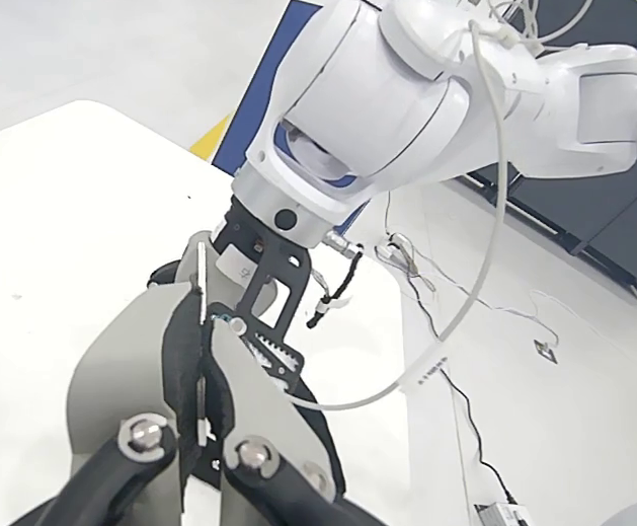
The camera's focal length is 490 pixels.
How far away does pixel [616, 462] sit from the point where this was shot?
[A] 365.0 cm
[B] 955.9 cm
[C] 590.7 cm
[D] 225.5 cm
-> D
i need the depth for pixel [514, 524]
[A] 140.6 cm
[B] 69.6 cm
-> A
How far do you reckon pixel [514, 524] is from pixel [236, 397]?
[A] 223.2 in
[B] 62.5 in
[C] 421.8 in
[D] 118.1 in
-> B
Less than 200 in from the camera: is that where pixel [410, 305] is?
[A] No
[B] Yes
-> B
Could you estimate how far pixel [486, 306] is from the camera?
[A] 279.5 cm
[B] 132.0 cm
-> A
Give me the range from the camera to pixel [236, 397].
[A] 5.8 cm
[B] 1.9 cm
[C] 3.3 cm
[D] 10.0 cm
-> D
